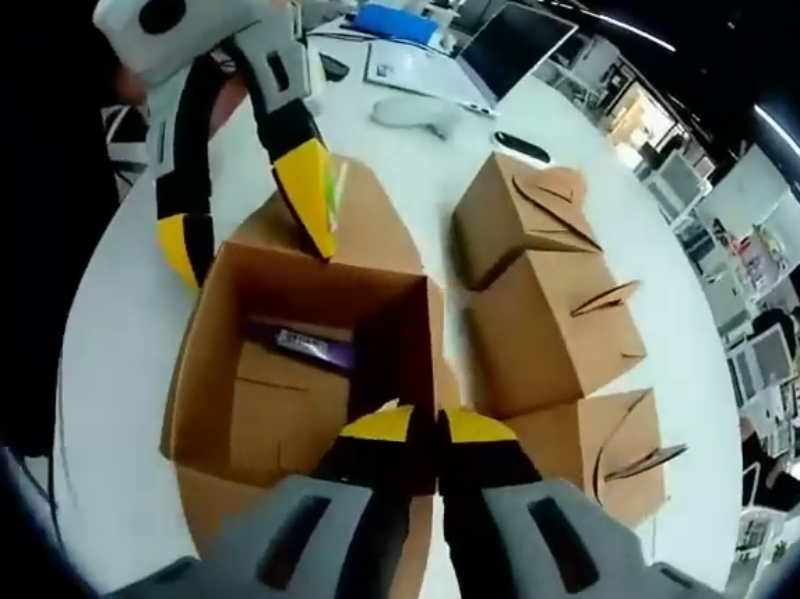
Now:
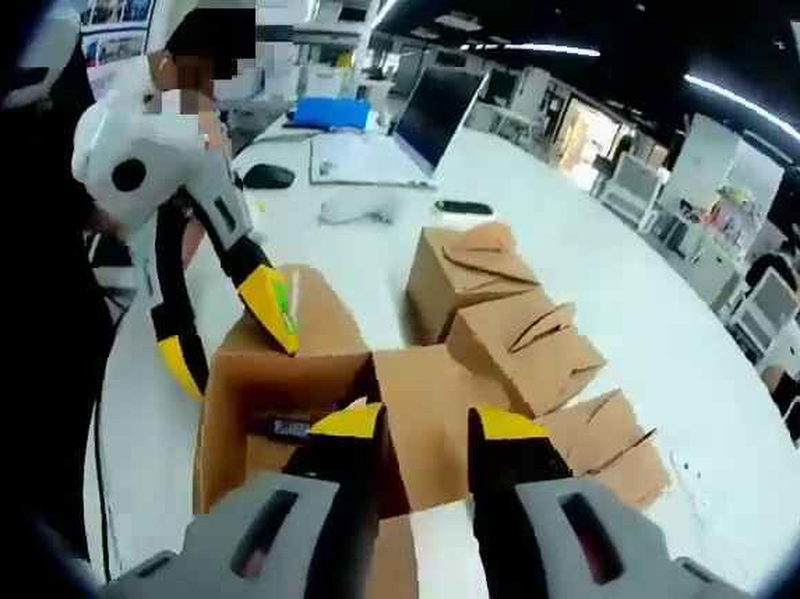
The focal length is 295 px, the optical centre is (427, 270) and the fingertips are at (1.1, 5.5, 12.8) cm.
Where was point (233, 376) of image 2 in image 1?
[241, 270]
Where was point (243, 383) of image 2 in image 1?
[251, 280]
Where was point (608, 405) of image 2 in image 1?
[641, 403]
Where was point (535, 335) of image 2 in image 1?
[599, 304]
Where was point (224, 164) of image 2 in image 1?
[290, 17]
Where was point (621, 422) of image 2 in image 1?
[649, 424]
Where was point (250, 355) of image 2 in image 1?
[270, 249]
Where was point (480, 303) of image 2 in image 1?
[548, 251]
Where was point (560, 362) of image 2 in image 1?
[610, 341]
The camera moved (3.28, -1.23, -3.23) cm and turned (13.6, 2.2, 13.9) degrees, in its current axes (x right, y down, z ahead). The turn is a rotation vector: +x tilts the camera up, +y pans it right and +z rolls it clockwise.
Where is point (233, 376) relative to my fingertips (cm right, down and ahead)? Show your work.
Match in image 1: (241, 270)
Lens distortion: too large to triangulate
Depth ~ 14.3 cm
Right of the camera ~ -11.8 cm
Down from the camera ~ 6.5 cm
Offset = (right, down, depth) - fingertips = (-11.8, 6.5, 14.3) - (1.1, 5.5, 12.8) = (-12.9, 1.0, 1.5) cm
Would closing now pinch that exact spot? no
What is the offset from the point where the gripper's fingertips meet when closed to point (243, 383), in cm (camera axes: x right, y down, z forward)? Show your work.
Match in image 1: (251, 280)
Lens distortion: too large to triangulate
Depth ~ 15.0 cm
Right of the camera ~ -11.6 cm
Down from the camera ~ 7.1 cm
Offset = (right, down, depth) - fingertips = (-11.6, 7.1, 15.0) - (1.1, 5.5, 12.8) = (-12.7, 1.6, 2.2) cm
Would closing now pinch that exact spot? no
